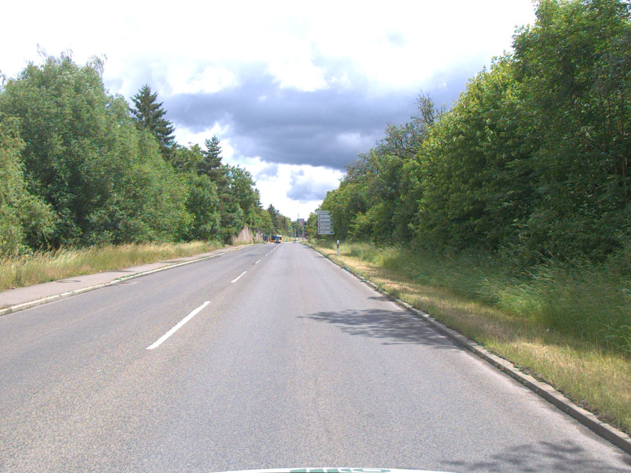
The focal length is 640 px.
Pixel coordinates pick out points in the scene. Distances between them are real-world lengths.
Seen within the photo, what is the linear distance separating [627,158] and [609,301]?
6.91 m

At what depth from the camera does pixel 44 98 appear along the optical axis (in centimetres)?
3578

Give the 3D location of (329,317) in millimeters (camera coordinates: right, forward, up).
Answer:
(259, 11829, -1433)

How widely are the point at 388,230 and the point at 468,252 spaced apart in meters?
20.2

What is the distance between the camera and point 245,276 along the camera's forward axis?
23.5m

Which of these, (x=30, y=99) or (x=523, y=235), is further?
(x=30, y=99)

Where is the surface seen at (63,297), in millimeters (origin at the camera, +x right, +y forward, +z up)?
(-6727, 16938, -1562)

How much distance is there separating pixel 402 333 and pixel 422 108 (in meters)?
36.2

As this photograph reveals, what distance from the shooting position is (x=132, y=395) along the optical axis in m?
6.12

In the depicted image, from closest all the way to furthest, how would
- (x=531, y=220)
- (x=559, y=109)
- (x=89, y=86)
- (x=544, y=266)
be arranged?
(x=544, y=266)
(x=559, y=109)
(x=531, y=220)
(x=89, y=86)

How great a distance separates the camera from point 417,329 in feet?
34.7

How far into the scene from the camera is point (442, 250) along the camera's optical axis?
86.6 feet

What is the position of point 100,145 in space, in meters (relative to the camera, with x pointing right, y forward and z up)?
(-12.81, 37.69, 5.16)

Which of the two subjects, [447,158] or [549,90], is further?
[447,158]

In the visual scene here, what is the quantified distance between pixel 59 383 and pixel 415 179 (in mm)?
30201

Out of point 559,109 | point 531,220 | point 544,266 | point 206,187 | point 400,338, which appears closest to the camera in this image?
point 400,338

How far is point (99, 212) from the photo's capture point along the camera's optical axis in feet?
118

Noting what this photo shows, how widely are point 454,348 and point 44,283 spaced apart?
1619 cm

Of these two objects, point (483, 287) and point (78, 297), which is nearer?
point (483, 287)

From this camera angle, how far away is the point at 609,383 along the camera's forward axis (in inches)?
232

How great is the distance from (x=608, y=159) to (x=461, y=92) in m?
6.82

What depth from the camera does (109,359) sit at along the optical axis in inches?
309

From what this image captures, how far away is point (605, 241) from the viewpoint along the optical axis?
47.8 ft
